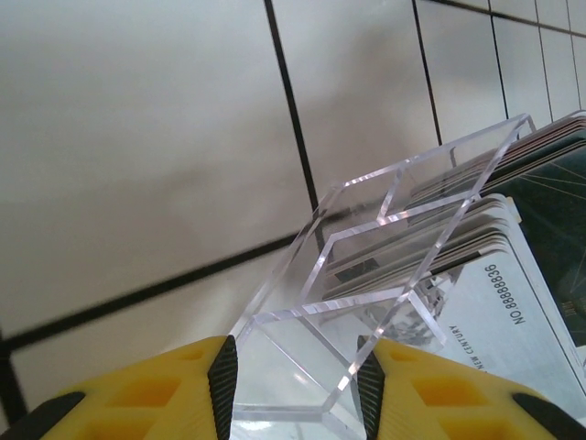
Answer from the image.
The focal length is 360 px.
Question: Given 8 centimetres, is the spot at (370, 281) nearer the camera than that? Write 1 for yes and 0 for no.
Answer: 0

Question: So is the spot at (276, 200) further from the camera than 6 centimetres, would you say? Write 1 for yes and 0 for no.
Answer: 1

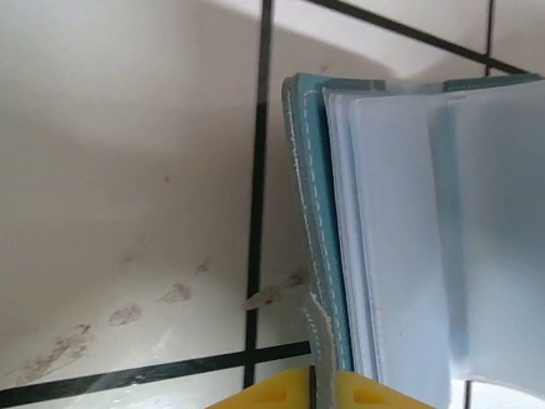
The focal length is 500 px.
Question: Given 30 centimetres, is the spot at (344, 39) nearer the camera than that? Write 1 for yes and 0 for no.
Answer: 1

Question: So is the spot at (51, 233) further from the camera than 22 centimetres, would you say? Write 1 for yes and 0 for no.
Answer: 0

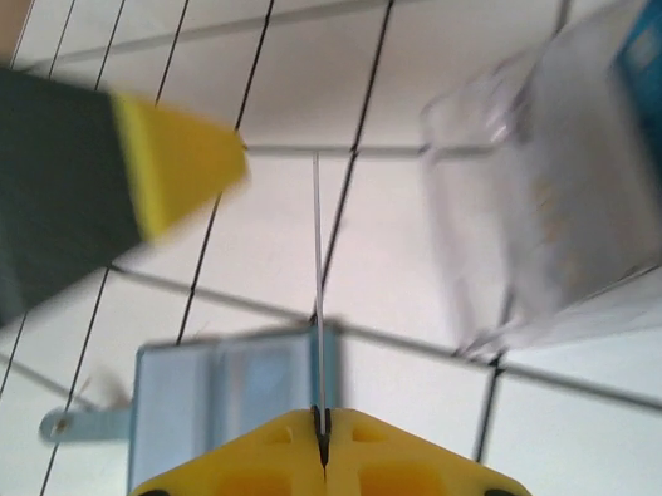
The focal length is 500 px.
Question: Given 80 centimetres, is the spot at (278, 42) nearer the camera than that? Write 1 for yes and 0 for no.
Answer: 1

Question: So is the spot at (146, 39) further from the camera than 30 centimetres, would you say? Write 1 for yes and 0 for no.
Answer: 1

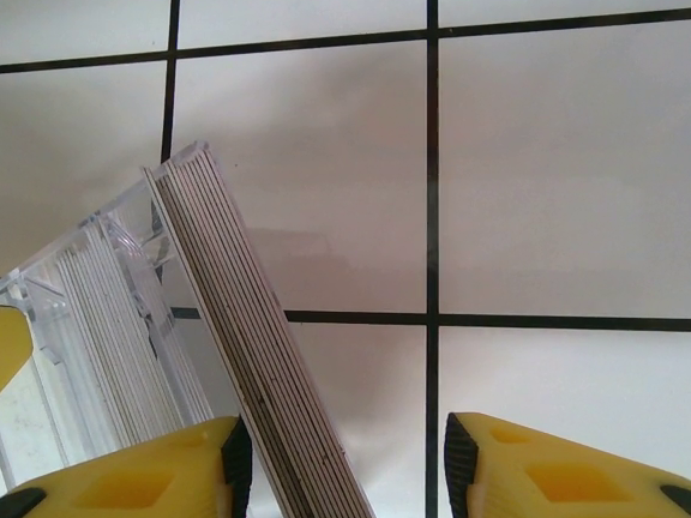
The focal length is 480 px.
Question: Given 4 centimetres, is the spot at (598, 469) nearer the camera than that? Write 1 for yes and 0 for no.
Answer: 0

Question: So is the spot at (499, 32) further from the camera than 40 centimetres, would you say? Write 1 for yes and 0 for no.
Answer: 0

